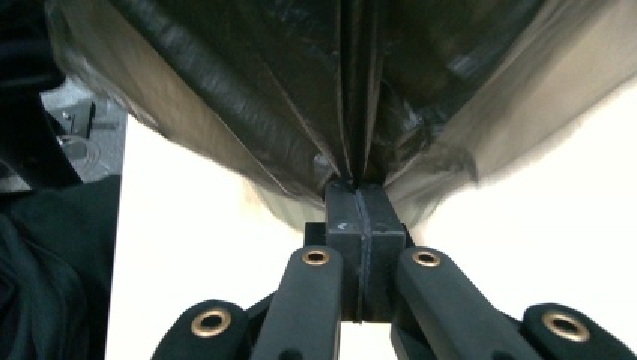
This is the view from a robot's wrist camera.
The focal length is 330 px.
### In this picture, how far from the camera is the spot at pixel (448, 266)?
6.9 centimetres

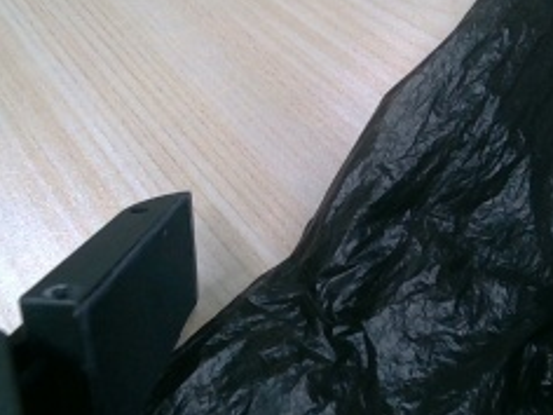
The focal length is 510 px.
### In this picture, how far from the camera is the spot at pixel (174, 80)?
13.2 centimetres

